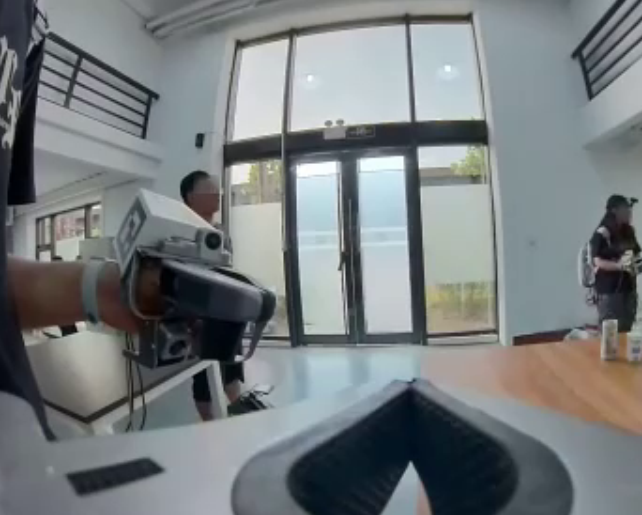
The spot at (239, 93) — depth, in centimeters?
About 408.1 centimeters
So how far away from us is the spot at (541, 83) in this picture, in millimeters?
About 2439 millimeters
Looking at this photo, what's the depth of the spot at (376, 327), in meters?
About 3.492 meters
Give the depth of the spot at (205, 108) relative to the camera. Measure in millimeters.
About 3882 millimeters
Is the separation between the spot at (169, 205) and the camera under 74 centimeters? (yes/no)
Yes
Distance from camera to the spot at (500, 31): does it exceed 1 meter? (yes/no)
Yes
